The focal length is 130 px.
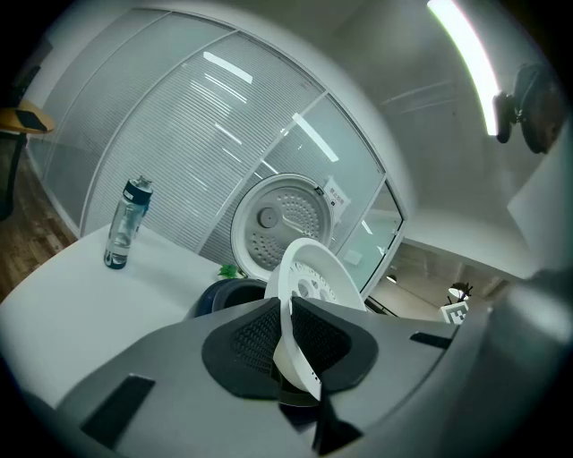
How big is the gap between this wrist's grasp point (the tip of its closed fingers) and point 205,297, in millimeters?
133

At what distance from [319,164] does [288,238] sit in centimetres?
96.4

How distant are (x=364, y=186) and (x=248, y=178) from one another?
1156mm

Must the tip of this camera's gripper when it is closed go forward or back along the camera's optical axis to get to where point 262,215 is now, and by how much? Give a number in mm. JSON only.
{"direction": "forward", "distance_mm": 160}

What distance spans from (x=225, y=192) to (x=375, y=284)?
2175mm

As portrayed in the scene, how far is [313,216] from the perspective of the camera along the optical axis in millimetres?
344

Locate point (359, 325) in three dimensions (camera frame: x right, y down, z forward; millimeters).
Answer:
(41, 52, 60)

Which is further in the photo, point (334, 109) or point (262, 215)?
point (334, 109)

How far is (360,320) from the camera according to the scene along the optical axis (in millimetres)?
65

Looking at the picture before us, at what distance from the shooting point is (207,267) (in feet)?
1.895

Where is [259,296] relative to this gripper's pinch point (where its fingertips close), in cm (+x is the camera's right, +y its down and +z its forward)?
(-6.3, 8.7, 16.1)

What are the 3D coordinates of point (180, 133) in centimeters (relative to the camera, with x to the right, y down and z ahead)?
(-70.1, -65.6, 65.6)

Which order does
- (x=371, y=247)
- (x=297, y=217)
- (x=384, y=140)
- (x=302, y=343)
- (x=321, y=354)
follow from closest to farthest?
(x=321, y=354) < (x=302, y=343) < (x=297, y=217) < (x=384, y=140) < (x=371, y=247)

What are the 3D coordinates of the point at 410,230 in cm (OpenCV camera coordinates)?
(197.6, -1.4, 169.0)

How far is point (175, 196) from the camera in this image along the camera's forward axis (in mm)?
749

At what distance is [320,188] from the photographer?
31.3 cm

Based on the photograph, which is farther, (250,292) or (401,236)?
(401,236)

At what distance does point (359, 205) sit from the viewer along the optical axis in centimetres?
128.7

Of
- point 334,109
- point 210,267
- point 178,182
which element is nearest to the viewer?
point 210,267

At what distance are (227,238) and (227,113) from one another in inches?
35.61

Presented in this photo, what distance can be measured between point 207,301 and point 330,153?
1.293 m

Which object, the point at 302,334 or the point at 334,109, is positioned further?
the point at 334,109

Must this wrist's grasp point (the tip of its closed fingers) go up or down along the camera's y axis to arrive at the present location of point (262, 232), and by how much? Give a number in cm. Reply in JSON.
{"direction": "up", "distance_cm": 5.1}

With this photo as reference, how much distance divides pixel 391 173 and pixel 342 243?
1.120m

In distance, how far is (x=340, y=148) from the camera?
1.080 meters

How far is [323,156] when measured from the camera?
104.1cm

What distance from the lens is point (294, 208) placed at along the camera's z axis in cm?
31.0
